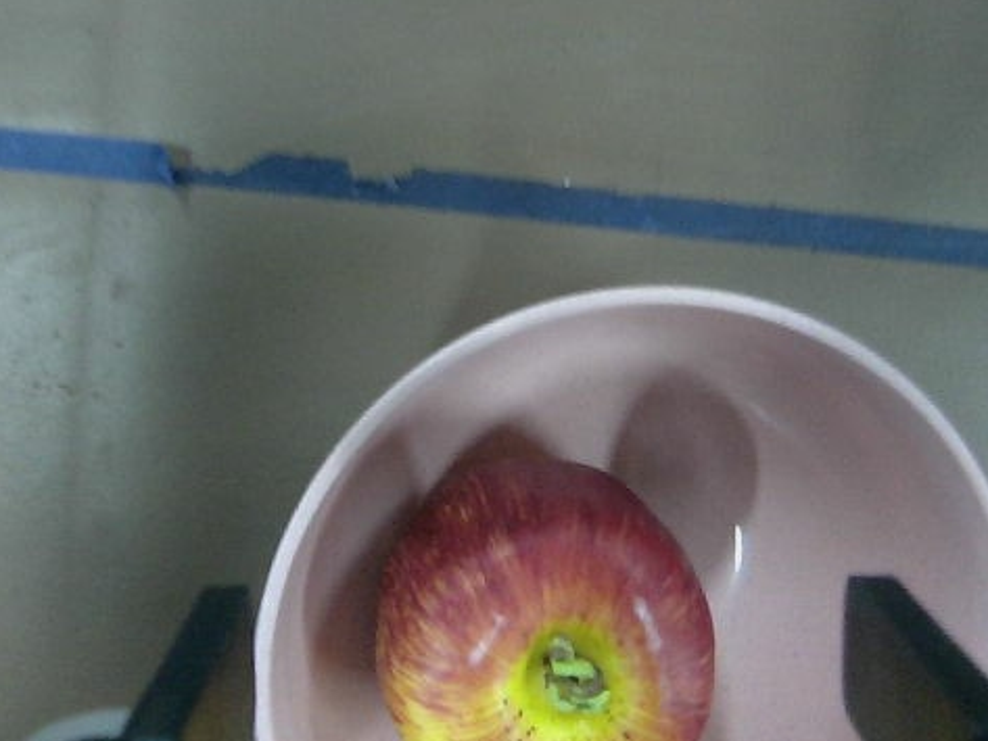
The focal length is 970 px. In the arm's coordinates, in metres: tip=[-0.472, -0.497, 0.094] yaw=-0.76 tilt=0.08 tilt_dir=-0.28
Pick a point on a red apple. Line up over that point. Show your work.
Red apple: at (546, 629)
Going straight down, the gripper lands at: (520, 546)
Gap right in the image: about 0.005 m
Gap up in the image: about -0.015 m
Image right, in the arm's axes = (cos(yaw), sin(yaw)) = (cos(-0.76), sin(-0.76)) = (0.725, -0.689)
Image up, in the arm's axes = (-sin(yaw), cos(yaw)) = (0.689, 0.725)
Move = gap right * image right + gap up * image up = 0.005 * (0.725, -0.689) + (-0.015) * (0.689, 0.725) = (-0.007, -0.014) m
Target = tip + move = (-0.472, -0.497) + (-0.007, -0.014) = (-0.479, -0.511) m
Length of the move = sqrt((-0.007)^2 + (-0.014)^2) = 0.016 m
Lined up already (within 0.02 m)? 0.016 < 0.02, so yes
